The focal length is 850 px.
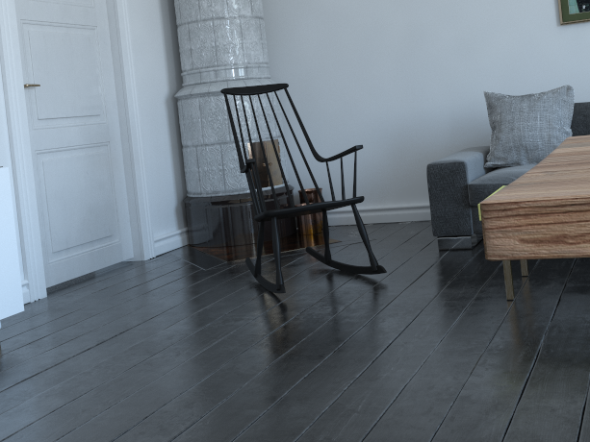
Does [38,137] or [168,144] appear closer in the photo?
[38,137]

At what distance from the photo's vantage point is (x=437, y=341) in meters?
2.95

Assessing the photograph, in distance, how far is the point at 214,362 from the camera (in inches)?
119

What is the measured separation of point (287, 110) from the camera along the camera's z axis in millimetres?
6095

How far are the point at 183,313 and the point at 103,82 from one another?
6.61 feet

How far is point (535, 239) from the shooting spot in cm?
87

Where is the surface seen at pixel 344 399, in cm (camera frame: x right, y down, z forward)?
(14, 51, 250)

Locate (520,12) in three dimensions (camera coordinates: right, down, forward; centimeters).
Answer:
(147, -135, 534)

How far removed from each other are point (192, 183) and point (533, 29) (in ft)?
8.13

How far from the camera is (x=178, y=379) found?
9.50ft

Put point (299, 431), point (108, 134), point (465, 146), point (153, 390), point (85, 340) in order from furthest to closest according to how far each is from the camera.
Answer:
point (465, 146) → point (108, 134) → point (85, 340) → point (153, 390) → point (299, 431)

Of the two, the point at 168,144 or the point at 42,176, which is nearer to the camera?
the point at 42,176

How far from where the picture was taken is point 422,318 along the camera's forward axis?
3274 millimetres

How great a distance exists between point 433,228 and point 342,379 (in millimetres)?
2074

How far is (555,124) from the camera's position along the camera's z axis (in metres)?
4.74

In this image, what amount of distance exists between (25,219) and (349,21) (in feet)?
8.50

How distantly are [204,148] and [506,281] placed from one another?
2776mm

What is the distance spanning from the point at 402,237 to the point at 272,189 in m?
1.13

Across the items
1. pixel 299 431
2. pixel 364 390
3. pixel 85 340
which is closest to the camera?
pixel 299 431

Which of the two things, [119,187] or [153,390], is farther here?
[119,187]

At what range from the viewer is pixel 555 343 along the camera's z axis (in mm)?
2765

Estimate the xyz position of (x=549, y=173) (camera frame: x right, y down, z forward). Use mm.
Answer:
(350, -65, 1151)

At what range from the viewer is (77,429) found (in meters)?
2.54
